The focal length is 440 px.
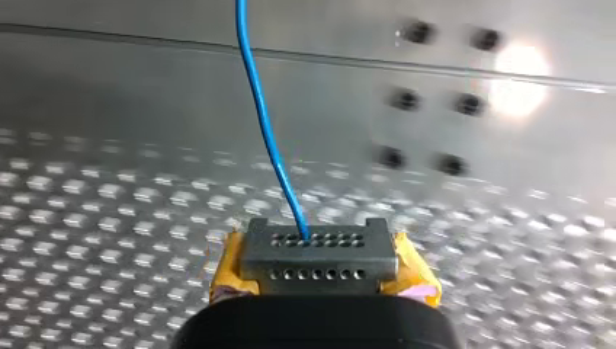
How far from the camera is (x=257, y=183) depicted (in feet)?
0.752

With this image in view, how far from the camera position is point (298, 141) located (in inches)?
8.68

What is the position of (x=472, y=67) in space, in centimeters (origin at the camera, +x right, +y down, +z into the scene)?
(7.5, -5.5, 20.3)

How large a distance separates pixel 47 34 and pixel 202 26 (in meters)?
0.077

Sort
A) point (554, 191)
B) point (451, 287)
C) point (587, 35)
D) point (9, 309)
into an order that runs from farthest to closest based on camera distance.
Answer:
point (9, 309) → point (451, 287) → point (554, 191) → point (587, 35)

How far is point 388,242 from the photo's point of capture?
0.119 meters

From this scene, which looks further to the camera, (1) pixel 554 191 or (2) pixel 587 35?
(1) pixel 554 191

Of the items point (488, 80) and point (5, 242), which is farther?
point (5, 242)

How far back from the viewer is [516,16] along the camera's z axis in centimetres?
19.5

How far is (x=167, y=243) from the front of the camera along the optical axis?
9.62 inches

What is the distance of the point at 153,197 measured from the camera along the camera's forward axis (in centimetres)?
23.6

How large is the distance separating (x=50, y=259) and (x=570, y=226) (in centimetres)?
28.5

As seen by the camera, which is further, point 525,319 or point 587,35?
point 525,319

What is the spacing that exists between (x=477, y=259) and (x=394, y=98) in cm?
9.8

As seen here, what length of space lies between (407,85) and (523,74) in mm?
53

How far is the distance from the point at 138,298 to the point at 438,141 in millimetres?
190

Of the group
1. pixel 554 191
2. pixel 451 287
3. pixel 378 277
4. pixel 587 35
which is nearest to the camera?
pixel 378 277

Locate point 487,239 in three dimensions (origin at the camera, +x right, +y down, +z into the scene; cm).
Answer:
(9.3, 2.7, 23.0)

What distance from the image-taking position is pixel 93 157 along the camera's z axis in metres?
0.231

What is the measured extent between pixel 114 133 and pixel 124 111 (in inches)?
0.52

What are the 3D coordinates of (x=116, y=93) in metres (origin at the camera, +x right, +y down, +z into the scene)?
(-0.097, -0.046, 0.220)

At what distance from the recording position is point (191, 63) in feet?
0.696

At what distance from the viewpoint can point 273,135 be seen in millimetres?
220
